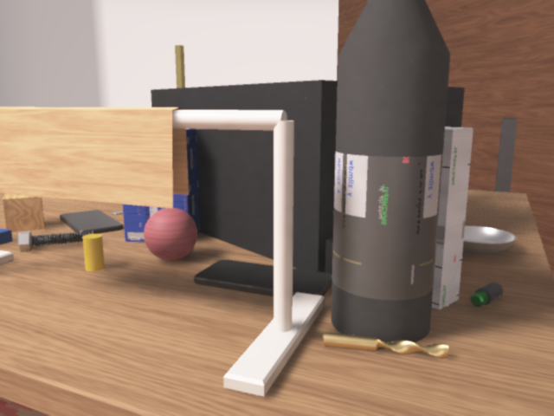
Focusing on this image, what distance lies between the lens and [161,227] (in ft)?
1.875

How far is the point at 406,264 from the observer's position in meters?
0.376

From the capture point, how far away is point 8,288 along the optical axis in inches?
20.16

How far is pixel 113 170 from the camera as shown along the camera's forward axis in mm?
406

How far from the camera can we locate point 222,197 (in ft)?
2.225

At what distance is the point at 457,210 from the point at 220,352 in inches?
10.03

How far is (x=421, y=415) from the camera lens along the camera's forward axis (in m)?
0.301

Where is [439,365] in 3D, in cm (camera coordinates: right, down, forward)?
(12.3, 11.9, 36.0)

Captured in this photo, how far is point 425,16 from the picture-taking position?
354 millimetres

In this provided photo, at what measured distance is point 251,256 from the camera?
62.0 centimetres

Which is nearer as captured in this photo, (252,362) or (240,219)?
(252,362)

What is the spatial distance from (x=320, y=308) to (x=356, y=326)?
0.059m

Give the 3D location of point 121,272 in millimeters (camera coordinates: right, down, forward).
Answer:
(-184, 76, 561)

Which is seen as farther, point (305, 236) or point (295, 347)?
point (305, 236)

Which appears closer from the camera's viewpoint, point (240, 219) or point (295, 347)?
point (295, 347)

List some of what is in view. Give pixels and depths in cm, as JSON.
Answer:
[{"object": "ball", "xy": [170, 234], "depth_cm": 57.1}, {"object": "block", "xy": [22, 212], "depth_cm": 74.1}]

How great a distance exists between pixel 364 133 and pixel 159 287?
286 mm

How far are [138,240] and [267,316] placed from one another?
0.314 m
